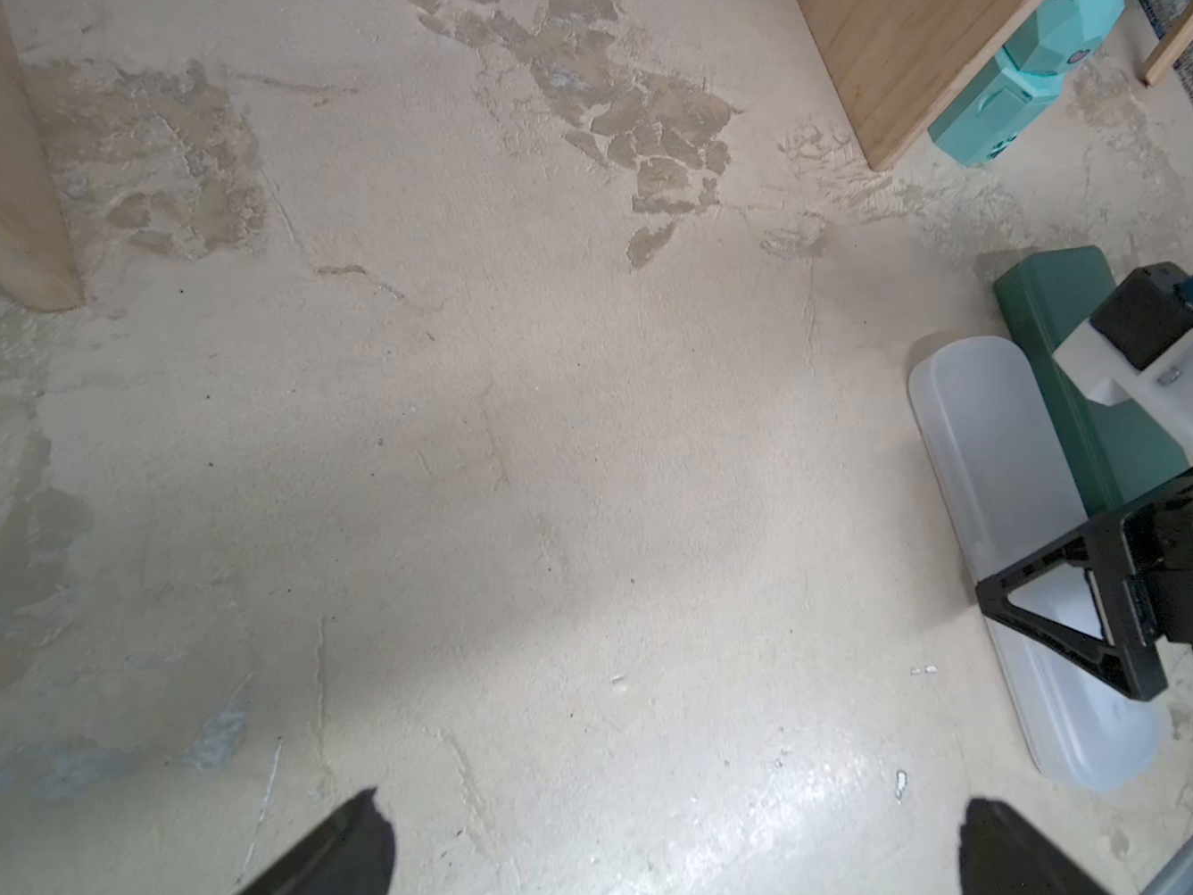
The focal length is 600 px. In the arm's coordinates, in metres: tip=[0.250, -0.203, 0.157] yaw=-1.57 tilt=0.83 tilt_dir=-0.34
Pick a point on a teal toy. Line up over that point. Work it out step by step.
Teal toy: at (1009, 94)
Going straight down, the gripper lands at: (551, 748)
Error right in the image ≈ 0.225 m
Error up in the image ≈ 0.318 m
Image right, in the arm's axes = (cos(yaw), sin(yaw)) = (cos(-1.57), sin(-1.57)) = (0.001, -1.000)
Image up, in the arm's axes = (-sin(yaw), cos(yaw)) = (1.000, 0.001)
Move = error right × image right + error up × image up = 0.225 × (0.001, -1.000) + 0.318 × (1.000, 0.001) = (0.318, -0.225) m
Target = tip + move = (0.250, -0.203) + (0.318, -0.225) = (0.568, -0.428) m
Length of the move = √(0.318² + (-0.225)²) = 0.390 m
Lined up already (within 0.02 m)? 0.390 ≥ 0.02, so no
